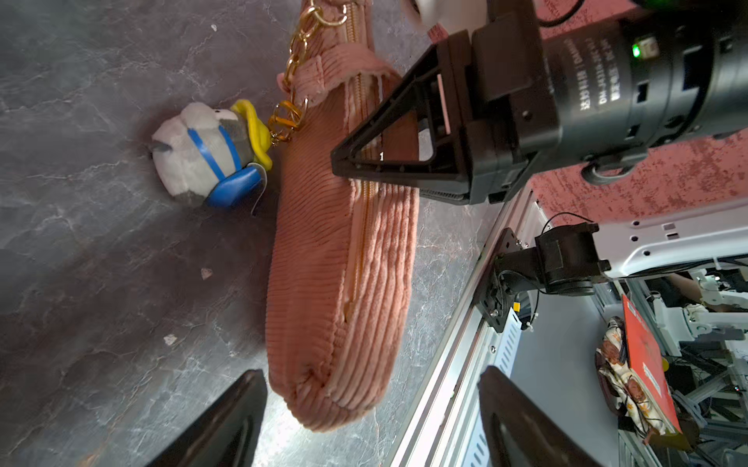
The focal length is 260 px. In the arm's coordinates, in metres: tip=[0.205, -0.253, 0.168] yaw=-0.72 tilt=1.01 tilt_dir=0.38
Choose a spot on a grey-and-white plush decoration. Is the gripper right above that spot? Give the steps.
Grey-and-white plush decoration: pixel (202, 154)
Going straight down, the gripper lands at: (317, 371)
Offset right in the image ~ -0.071 m
Offset up in the image ~ 0.128 m
Image right, in the arm's axes = (cos(yaw), sin(yaw)) = (cos(-0.72), sin(-0.72)) = (0.752, -0.659)
Image up, in the arm's axes = (-sin(yaw), cos(yaw)) = (0.659, 0.752)
Move = offset right * image right + offset up * image up = -0.071 * (0.752, -0.659) + 0.128 * (0.659, 0.752) = (0.031, 0.143) m
Target = tip + move = (0.205, -0.253) + (0.031, 0.143) = (0.236, -0.110) m
Distance to move = sqrt(0.031**2 + 0.143**2) = 0.146 m
Lined up (within 0.02 m)? 0.146 >= 0.02, so no
